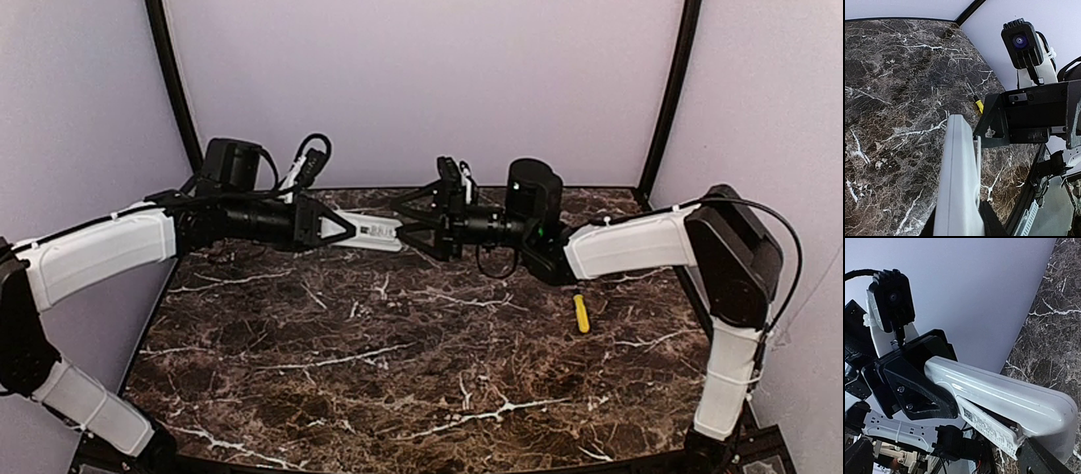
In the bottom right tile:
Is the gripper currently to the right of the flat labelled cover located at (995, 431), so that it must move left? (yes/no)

no

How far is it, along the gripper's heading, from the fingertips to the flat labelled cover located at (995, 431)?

0.018 meters

